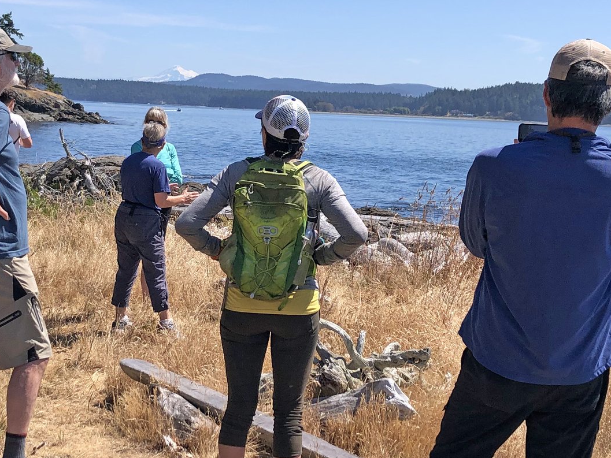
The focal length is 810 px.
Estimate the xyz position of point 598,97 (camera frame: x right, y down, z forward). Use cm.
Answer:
(92, -41, 267)

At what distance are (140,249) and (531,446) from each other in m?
4.59

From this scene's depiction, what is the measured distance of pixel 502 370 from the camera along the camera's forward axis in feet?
8.72

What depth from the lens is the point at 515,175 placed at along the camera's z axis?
2625 mm

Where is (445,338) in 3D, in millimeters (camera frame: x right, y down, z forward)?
(1227, 973, 7234)

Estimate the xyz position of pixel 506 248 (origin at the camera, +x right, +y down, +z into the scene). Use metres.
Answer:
(0.64, 0.07, 2.66)

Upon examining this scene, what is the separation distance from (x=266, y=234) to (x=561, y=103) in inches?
48.6

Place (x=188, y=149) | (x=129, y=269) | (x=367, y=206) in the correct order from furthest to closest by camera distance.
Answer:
(x=188, y=149) > (x=367, y=206) > (x=129, y=269)

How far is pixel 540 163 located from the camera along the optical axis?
2611 mm

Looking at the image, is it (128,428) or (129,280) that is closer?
(128,428)

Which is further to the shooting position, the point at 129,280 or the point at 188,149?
the point at 188,149

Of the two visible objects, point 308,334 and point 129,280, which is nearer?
point 308,334

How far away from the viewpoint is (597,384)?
2.72 meters

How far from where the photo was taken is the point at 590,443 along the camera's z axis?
275 centimetres

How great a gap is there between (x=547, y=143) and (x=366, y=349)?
15.1 ft

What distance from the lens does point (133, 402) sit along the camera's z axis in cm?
514

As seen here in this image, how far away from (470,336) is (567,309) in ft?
1.09

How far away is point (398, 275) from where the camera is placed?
9.38 m

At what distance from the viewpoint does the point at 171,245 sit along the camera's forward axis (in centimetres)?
1002

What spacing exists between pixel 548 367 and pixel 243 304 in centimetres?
131

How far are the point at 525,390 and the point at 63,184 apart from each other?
1416 cm

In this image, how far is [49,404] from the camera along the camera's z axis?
5.42 meters

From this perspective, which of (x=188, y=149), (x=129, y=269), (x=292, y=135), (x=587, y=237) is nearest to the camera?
(x=587, y=237)
